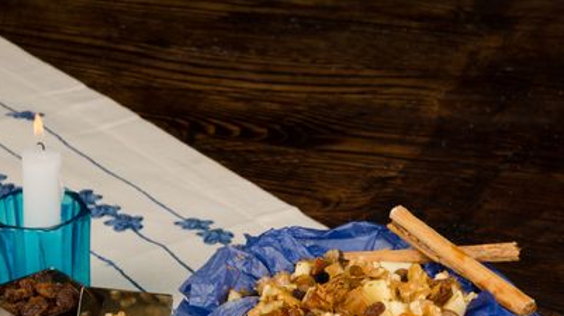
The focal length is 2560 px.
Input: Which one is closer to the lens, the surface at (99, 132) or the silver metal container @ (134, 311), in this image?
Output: silver metal container @ (134, 311)
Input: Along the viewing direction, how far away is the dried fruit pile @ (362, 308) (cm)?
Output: 131.6
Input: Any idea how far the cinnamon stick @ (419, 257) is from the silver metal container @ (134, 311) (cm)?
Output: 17.3
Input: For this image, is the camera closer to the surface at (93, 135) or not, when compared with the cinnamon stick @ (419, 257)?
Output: no
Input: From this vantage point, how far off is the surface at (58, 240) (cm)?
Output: 148.1
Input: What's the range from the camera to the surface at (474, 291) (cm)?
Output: 135.8
